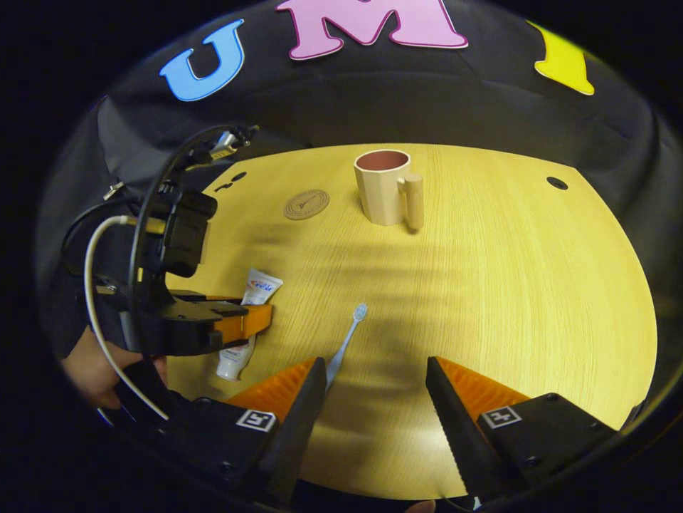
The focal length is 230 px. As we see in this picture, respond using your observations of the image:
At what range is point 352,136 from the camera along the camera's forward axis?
0.519 meters

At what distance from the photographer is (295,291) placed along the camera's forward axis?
0.279m

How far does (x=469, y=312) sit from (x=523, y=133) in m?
0.501

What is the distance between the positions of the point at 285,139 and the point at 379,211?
0.474m

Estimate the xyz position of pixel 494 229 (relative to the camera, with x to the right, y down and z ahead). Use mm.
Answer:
(210, -45, 262)

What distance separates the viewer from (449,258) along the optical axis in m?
0.251

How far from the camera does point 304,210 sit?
39.1 centimetres

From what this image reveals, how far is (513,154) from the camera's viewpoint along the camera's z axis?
38.8cm

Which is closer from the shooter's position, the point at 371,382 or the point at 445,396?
the point at 445,396

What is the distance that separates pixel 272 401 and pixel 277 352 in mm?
153

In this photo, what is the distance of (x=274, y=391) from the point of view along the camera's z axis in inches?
3.83

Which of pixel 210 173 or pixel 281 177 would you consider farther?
pixel 210 173

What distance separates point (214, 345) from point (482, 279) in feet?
0.902

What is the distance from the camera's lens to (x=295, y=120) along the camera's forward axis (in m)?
0.494

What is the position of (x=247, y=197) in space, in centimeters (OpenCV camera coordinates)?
(-22.7, -16.0, 49.8)

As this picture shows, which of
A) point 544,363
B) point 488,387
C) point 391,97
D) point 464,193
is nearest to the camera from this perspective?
point 488,387

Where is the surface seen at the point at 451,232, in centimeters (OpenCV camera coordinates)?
(14.5, -3.7, 27.7)

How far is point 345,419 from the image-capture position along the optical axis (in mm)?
163

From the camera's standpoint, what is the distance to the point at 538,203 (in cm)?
27.0

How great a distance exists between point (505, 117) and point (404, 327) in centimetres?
53.5

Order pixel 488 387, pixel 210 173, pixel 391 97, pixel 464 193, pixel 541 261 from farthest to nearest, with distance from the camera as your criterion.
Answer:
pixel 210 173
pixel 391 97
pixel 464 193
pixel 541 261
pixel 488 387

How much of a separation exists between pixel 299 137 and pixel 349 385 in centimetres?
65.2

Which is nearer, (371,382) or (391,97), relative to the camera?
(371,382)
